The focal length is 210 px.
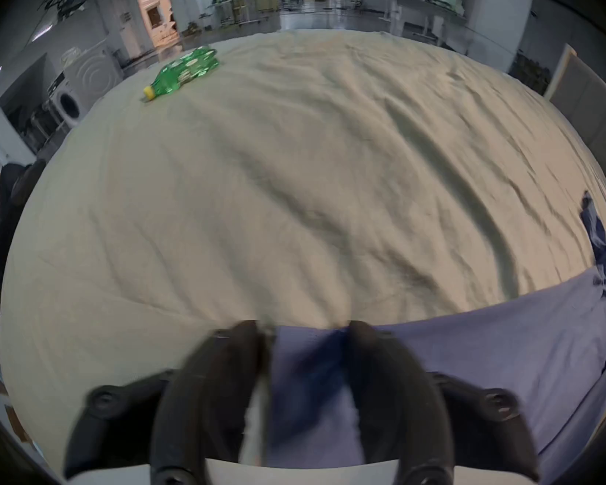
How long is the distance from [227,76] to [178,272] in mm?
343

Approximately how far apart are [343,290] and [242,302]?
6.2cm

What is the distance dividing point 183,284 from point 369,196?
148 millimetres

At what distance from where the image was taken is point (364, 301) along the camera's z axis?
0.392ft

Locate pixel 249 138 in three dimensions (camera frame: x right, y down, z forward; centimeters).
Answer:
(-5.2, -10.0, 18.3)

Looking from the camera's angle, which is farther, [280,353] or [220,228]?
[220,228]

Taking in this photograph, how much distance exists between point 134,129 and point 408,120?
15.58 inches

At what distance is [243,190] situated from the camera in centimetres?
15.7

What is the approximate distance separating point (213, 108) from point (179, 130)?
0.05m

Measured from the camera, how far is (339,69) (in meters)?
0.25

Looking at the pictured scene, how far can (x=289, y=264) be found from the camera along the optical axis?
5.16 inches

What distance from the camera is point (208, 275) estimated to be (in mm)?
131

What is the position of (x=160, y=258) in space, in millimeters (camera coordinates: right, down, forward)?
(-109, 13, 137)

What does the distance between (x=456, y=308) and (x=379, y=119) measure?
19.2 cm

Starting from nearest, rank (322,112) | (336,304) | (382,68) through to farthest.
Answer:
(336,304) < (322,112) < (382,68)

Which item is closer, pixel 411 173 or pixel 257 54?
pixel 411 173

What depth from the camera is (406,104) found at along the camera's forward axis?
0.671 feet

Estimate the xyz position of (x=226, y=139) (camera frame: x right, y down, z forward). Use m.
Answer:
(-0.078, -0.103, 0.186)

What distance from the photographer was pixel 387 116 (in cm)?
19.2

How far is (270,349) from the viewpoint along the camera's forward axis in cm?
10.7

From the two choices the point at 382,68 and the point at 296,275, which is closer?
the point at 296,275

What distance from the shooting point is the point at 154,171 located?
0.585 feet

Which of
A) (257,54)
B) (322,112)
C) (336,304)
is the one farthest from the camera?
(257,54)
